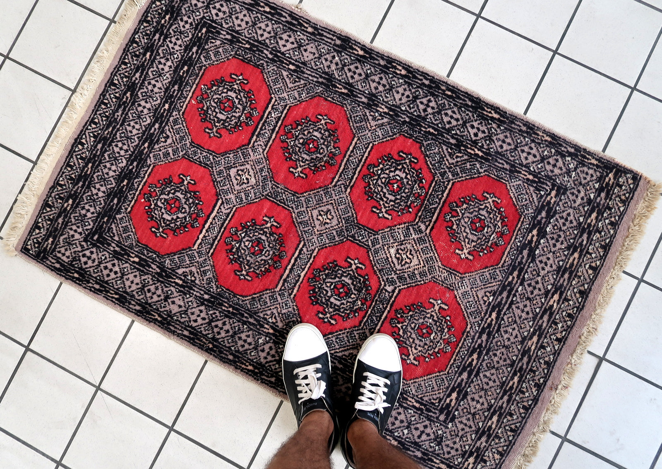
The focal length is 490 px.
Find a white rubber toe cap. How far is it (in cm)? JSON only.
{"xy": [304, 343], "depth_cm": 112.2}
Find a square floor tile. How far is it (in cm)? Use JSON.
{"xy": [500, 66], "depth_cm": 116.0}
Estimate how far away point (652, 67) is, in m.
1.164
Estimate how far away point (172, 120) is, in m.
1.154
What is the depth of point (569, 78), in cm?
116.0
